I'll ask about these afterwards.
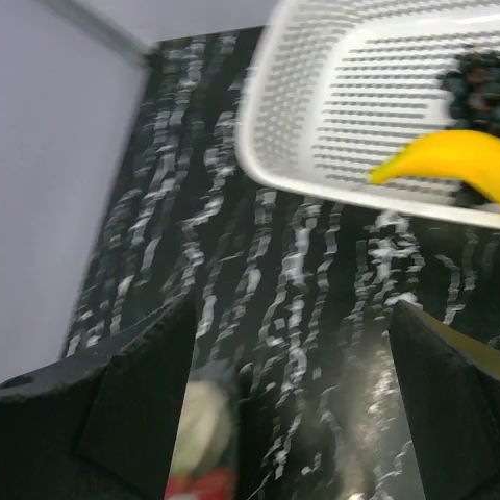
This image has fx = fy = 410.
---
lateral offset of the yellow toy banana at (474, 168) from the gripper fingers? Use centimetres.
13.3 to the right

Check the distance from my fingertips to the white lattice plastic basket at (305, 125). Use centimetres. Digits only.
36.1

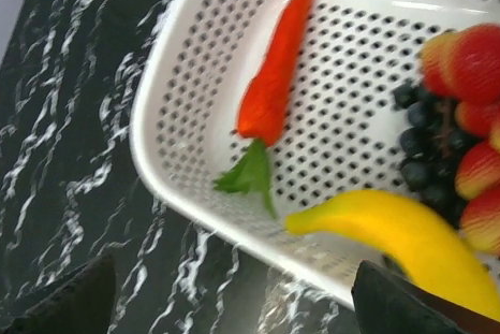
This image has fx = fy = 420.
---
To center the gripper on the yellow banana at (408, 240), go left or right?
right

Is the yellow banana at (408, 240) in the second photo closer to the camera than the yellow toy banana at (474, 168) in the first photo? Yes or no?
Yes

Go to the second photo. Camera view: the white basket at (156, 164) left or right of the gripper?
left

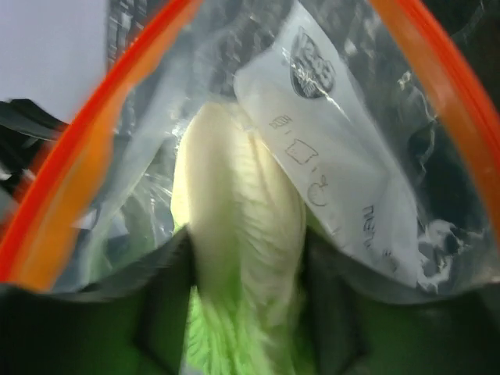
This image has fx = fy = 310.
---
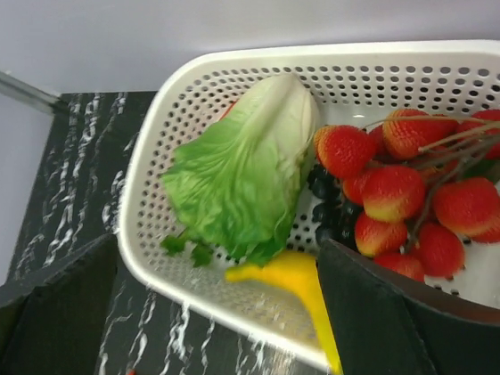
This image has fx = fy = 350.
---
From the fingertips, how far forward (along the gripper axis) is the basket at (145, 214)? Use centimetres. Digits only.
15.4

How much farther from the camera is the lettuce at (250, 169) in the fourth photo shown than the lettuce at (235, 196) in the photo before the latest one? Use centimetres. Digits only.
15.9

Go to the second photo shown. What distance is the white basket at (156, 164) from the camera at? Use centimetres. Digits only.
32.4

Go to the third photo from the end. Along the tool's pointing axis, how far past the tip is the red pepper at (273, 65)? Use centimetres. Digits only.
23.1

